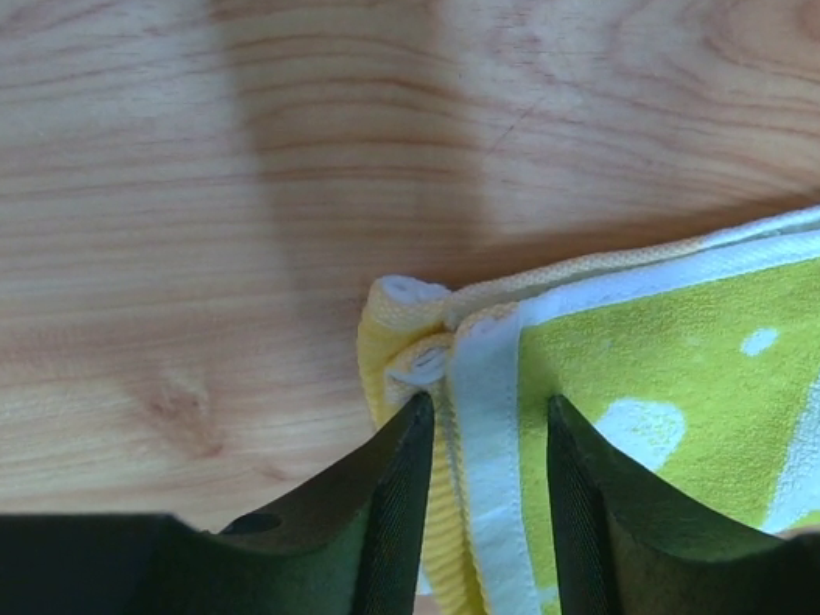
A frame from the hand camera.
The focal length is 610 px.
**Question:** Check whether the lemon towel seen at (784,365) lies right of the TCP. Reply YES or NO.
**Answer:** YES

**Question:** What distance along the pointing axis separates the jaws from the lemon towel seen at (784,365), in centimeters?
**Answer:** 1.6 cm

